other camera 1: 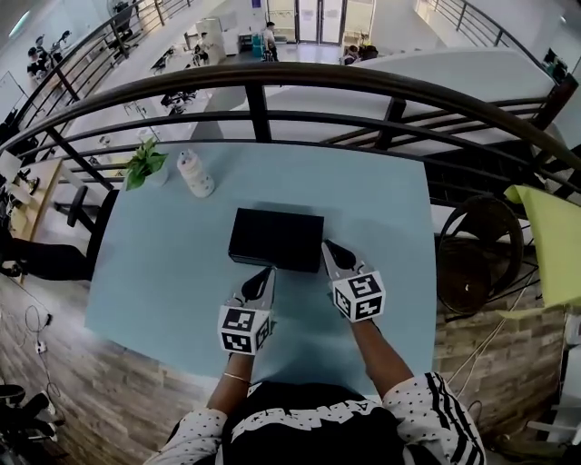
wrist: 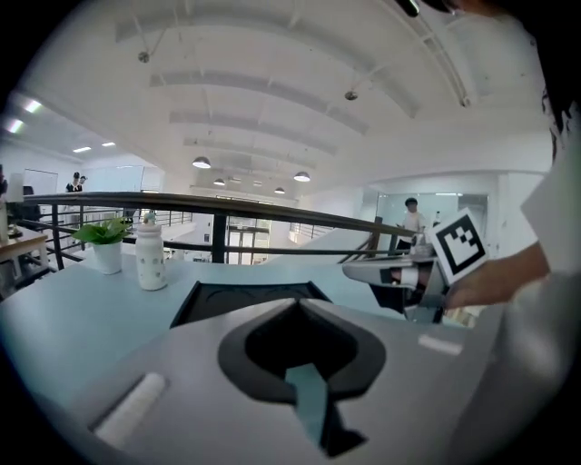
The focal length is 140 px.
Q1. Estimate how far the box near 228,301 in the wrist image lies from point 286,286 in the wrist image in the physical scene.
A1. The real-world distance between point 286,286 in the wrist image and the box near 228,301 in the wrist image is approximately 13cm.

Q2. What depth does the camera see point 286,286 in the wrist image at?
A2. Point 286,286 in the wrist image sits 29cm from the camera.

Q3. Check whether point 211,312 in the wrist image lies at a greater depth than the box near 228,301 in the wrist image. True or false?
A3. false

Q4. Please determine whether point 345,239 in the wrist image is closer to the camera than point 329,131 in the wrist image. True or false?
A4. true

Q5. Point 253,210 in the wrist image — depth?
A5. The z-distance from the camera to point 253,210 in the wrist image is 64cm.

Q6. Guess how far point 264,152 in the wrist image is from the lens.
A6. Point 264,152 in the wrist image lies at roughly 448cm from the camera.

